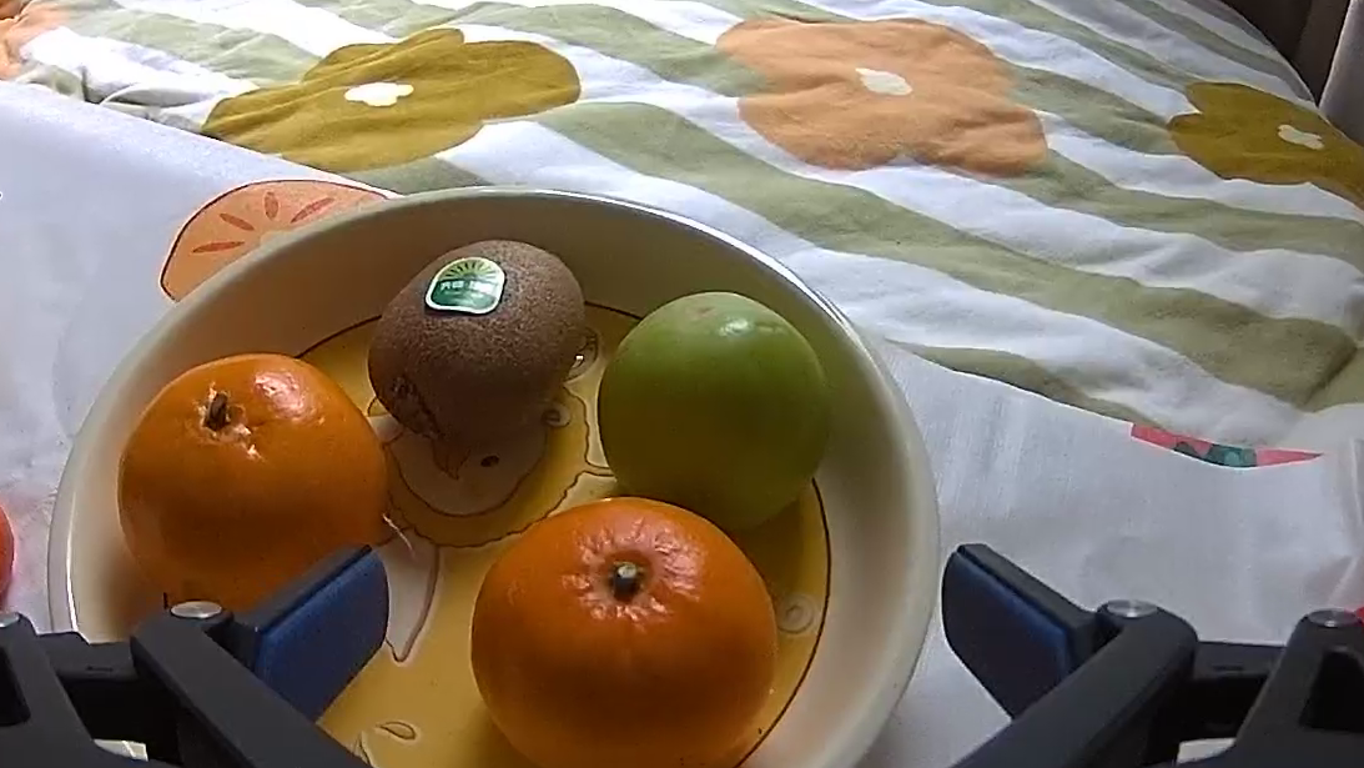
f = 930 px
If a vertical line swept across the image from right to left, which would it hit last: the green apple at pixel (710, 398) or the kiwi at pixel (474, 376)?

the kiwi

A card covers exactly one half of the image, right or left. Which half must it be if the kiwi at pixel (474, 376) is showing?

right

